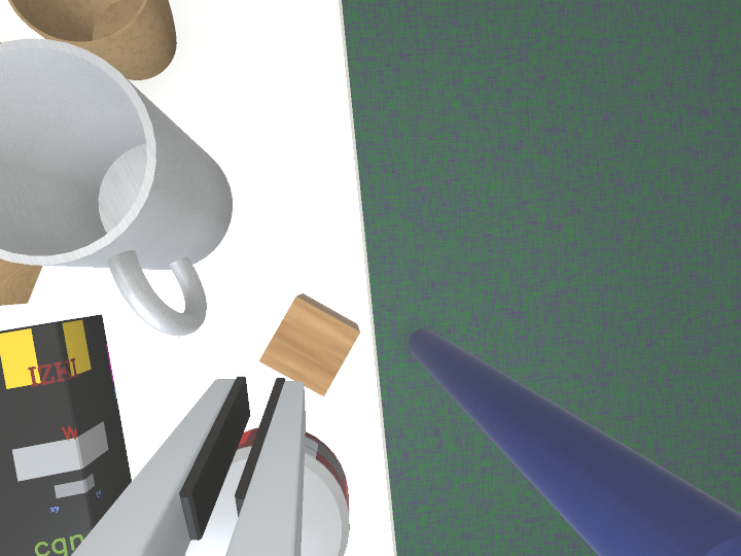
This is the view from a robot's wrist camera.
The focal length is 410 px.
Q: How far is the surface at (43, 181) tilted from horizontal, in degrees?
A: 90
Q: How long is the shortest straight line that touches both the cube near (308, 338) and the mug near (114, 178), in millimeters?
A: 32
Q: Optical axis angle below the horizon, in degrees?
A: 86
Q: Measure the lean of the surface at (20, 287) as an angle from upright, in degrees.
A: 0
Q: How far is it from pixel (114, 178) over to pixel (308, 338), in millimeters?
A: 141
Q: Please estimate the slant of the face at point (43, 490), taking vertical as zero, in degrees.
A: 90
